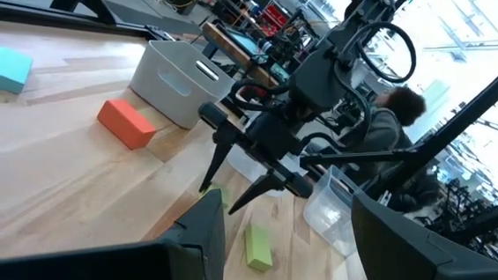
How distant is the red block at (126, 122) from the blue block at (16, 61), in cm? I get 12.3 cm.
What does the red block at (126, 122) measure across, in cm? About 3.9 cm, judging by the image.
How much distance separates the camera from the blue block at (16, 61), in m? That's 0.309 m.
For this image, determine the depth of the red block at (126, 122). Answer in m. Looks like 0.349 m.
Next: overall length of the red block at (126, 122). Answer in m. Around 0.068 m, longest side.
